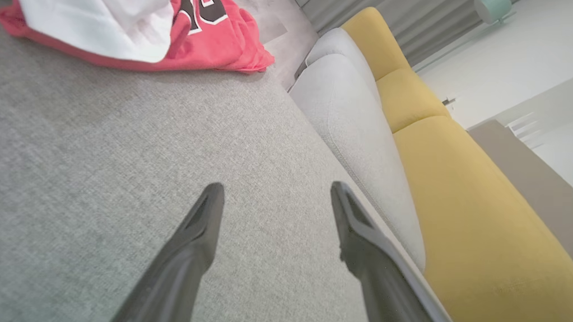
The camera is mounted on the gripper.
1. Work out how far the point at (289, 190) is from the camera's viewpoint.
24.5 centimeters.
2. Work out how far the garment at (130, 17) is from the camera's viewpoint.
12.0 centimeters.
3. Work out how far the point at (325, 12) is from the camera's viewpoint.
333.8 centimeters.
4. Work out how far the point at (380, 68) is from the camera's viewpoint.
266.1 centimeters.
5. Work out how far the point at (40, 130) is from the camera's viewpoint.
11.1 centimeters.
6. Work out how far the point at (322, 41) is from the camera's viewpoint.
206.8 centimeters.
